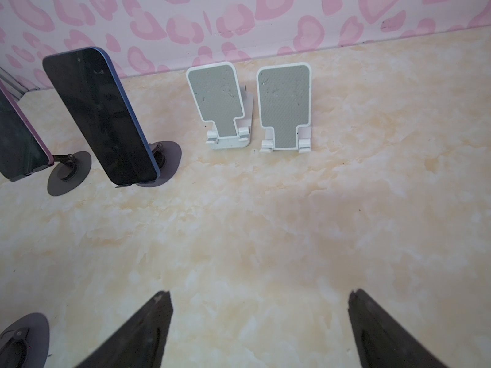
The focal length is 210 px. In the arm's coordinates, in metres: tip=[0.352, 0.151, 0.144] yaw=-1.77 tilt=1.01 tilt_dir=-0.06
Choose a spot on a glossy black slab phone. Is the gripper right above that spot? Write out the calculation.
Glossy black slab phone: pixel (80, 72)
Going straight down, the gripper lands at: (284, 308)
Error right in the picture ~ -0.181 m
Error up in the picture ~ 0.199 m
Picture right, in the arm's axes = (cos(yaw), sin(yaw)) = (cos(-1.77), sin(-1.77)) = (-0.198, -0.980)
Picture up, in the arm's axes = (-sin(yaw), cos(yaw)) = (0.980, -0.198)
Move = error right * picture right + error up * picture up = -0.181 * (-0.198, -0.980) + 0.199 * (0.980, -0.198) = (0.231, 0.138) m
Goal = tip + move = (0.352, 0.151) + (0.231, 0.138) = (0.583, 0.289) m
Distance to move = sqrt(0.231**2 + 0.138**2) = 0.269 m
Lined up (within 0.02 m)? 0.269 >= 0.02, so no
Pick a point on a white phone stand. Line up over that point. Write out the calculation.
White phone stand: pixel (224, 101)
Going straight down, the gripper lands at: (284, 308)
Error right in the picture ~ -0.058 m
Error up in the picture ~ 0.226 m
Picture right, in the arm's axes = (cos(yaw), sin(yaw)) = (cos(-1.77), sin(-1.77)) = (-0.198, -0.980)
Picture up, in the arm's axes = (-sin(yaw), cos(yaw)) = (0.980, -0.198)
Move = error right * picture right + error up * picture up = -0.058 * (-0.198, -0.980) + 0.226 * (0.980, -0.198) = (0.233, 0.012) m
Goal = tip + move = (0.352, 0.151) + (0.233, 0.012) = (0.585, 0.163) m
Distance to move = sqrt(0.233**2 + 0.012**2) = 0.233 m
Already lined up (within 0.02 m)? 0.233 >= 0.02, so no
